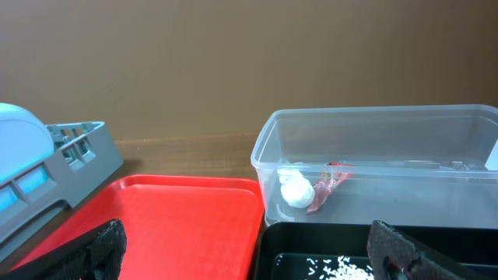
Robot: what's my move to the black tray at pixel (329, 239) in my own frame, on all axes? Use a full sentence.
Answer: Relative to the jaws and in their own frame, the black tray at pixel (329, 239) is 0.094 metres to the right, 0.153 metres down and 0.142 metres forward.
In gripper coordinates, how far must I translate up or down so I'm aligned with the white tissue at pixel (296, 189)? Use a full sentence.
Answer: The up/down move of the end effector in its own frame that lines it up with the white tissue at pixel (296, 189) is 0.107 metres down.
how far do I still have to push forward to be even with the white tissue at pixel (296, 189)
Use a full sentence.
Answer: The along-axis distance from the fingertips to the white tissue at pixel (296, 189) works out to 0.176 metres.
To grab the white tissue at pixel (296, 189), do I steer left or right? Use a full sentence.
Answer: Relative to the gripper, the white tissue at pixel (296, 189) is on the right.
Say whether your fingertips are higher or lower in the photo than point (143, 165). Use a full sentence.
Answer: The fingertips are lower in the photo.
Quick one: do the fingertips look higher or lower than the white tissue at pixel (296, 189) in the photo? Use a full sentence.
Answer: The fingertips are lower in the photo.
